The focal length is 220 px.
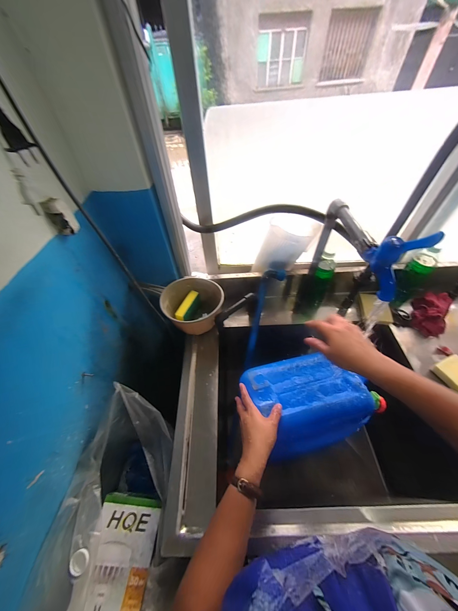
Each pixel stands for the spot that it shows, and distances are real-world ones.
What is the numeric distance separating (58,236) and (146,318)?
366 millimetres

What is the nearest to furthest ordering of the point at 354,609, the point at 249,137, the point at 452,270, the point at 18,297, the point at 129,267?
the point at 354,609
the point at 18,297
the point at 249,137
the point at 129,267
the point at 452,270

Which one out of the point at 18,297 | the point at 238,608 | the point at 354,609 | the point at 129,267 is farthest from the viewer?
the point at 129,267

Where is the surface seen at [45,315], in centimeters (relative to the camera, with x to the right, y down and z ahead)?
(-32.0, 1.7, 37.8)

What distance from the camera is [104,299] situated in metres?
0.53

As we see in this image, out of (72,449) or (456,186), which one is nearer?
(72,449)

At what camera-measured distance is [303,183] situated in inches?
22.94

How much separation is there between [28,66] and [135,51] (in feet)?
0.57

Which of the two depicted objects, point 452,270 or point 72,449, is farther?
point 452,270

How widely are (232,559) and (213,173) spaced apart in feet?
2.51

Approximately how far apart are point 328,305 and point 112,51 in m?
0.77

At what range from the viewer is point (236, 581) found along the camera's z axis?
0.809 feet

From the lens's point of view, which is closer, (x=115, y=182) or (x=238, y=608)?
(x=238, y=608)

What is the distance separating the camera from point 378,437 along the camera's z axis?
72.1 centimetres

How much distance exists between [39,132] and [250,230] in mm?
540

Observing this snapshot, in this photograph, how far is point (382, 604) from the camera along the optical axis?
0.590 ft

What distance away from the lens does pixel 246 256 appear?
79.2 centimetres

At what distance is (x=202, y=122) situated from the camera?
49.5cm

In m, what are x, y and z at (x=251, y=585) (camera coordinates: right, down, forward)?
(0.024, 0.297, 0.230)

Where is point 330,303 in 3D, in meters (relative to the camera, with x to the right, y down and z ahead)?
(0.341, -0.007, 0.731)

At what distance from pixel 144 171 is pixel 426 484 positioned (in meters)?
1.10

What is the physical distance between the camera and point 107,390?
54.0 centimetres

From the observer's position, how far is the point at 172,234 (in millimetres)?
629
